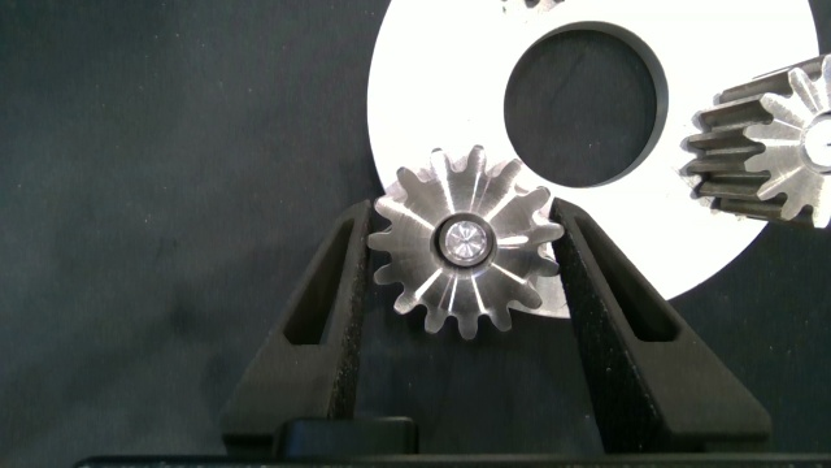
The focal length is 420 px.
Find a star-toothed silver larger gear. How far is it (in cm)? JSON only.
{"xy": [465, 235], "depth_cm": 10.3}
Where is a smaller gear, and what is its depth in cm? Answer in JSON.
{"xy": [762, 163], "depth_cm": 10.9}
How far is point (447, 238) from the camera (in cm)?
10.4
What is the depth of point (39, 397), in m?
0.170
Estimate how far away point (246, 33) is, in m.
0.142
